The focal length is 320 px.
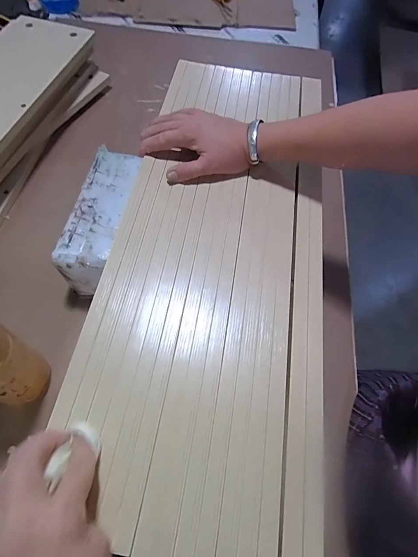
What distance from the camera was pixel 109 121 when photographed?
72.7 cm

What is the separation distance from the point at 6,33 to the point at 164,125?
0.517 meters

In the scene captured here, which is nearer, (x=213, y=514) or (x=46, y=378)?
(x=213, y=514)

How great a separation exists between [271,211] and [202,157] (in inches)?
4.18

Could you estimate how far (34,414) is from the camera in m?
0.413

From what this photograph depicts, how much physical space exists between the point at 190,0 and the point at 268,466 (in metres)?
1.250

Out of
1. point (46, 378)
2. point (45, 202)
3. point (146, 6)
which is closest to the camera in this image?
point (46, 378)

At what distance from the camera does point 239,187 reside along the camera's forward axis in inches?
16.30

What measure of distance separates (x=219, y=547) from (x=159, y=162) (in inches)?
16.22

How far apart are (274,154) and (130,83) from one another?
57.6cm

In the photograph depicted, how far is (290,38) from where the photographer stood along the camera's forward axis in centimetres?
97.1

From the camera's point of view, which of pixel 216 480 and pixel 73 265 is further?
pixel 73 265

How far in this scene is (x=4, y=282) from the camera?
1.652 ft

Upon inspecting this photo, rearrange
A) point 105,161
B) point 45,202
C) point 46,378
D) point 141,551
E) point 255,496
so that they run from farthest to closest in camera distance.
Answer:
point 45,202
point 105,161
point 46,378
point 255,496
point 141,551

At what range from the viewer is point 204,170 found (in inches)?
15.60

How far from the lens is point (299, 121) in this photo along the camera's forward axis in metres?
0.367

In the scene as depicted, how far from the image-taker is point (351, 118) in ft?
1.090

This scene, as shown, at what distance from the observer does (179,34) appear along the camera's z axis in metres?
0.937

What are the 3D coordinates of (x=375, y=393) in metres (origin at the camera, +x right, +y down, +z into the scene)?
(0.235, 0.163, 0.433)

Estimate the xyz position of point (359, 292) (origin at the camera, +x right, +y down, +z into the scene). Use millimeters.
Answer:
(781, 81, 1626)

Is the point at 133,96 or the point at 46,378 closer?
the point at 46,378

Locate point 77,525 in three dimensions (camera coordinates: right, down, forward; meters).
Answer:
(-0.080, 0.152, 0.187)

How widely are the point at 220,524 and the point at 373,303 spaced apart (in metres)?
1.591
